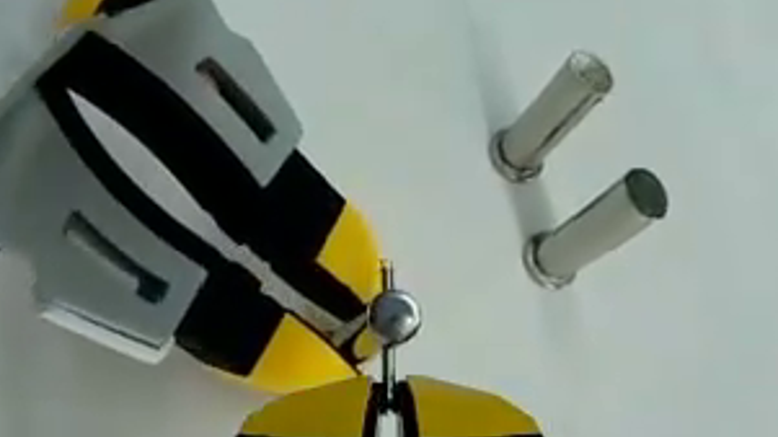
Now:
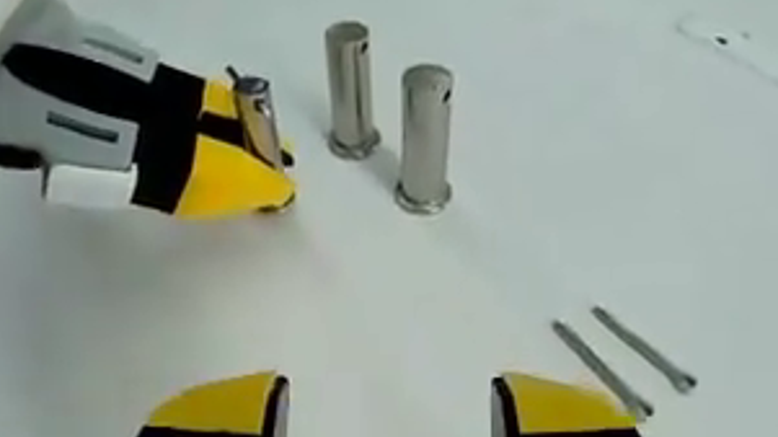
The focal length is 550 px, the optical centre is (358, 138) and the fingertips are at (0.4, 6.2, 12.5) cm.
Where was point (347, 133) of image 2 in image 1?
[519, 150]
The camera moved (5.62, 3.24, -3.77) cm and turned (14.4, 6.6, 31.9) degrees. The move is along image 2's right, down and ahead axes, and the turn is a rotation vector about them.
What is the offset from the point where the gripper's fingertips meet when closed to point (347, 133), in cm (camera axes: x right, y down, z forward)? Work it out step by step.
Same point in image 1: (519, 150)
Lens distortion: small
Corrected for the turn = (519, 150) rotated by (-14.4, -6.6, -31.9) degrees = (477, 212)
Parallax in x = 477 - 347 = 130 px
Pixels from centre = 477 - 358 = 119 px
Depth = (focal length * move right - pixels from centre * move ahead) / parallax = (550 * 5.62 - 119 * (-3.77)) / 130 = (3091 - (-448.63)) / 130 = 3539.63 / 130 = 27.2 cm
Right of the camera = (x - centre x) * depth / focal length = (347 - 358) * 27.2 / 550 = -0.5 cm
Down from the camera = (y - centre y) * depth / focal length = (133 - 138) * 27.2 / 550 = -0.2 cm
Offset = (right, down, depth) - fingertips = (-0.5, -0.2, 27.2) - (0.4, 6.2, 12.5) = (-0.9, -6.4, 14.7) cm
Between the fingers? no
